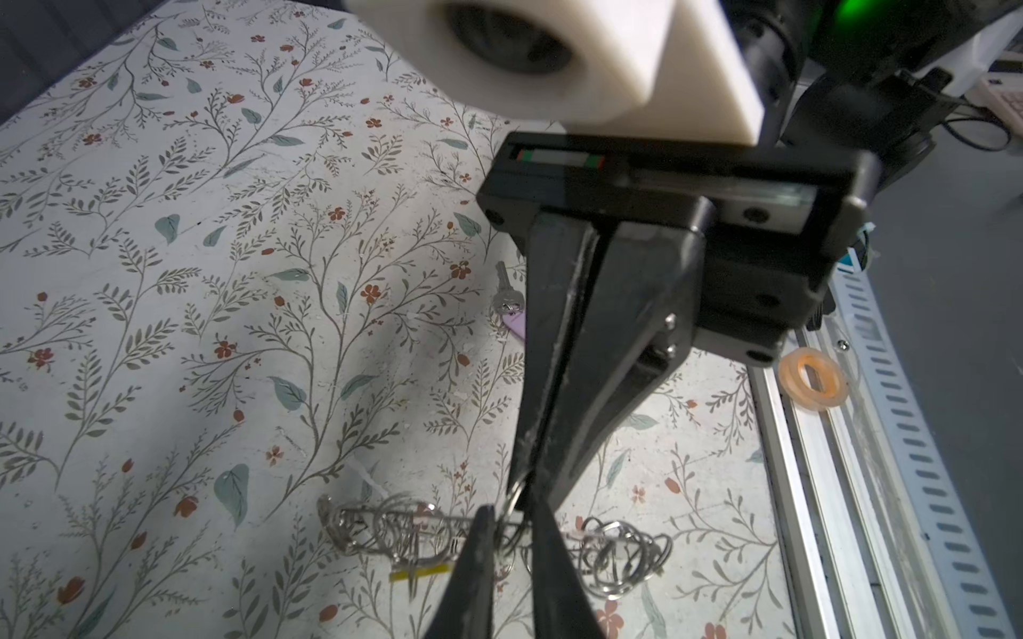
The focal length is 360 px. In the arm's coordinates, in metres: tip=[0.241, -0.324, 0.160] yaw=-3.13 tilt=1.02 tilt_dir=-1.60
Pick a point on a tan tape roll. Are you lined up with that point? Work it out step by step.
Tan tape roll: pixel (804, 358)
Going straight down, the gripper lands at: (492, 543)
Offset right in the image ≈ 0.255 m
Offset up in the image ≈ 0.120 m
Image right, in the arm's axes = (cos(yaw), sin(yaw)) = (cos(-3.13), sin(-3.13)) = (-1.000, -0.012)
Image up, in the arm's axes = (-sin(yaw), cos(yaw)) = (0.012, -1.000)
Move = offset right · image right + offset up · image up = 0.255 · (-1.000, -0.012) + 0.120 · (0.012, -1.000) = (-0.254, -0.123) m
New position = tip + move = (0.241, -0.324) + (-0.254, -0.123) = (-0.013, -0.447) m
Length of the move = √((-0.254)² + (-0.123)²) = 0.282 m
Lined up (within 0.02 m)? 0.282 ≥ 0.02, so no
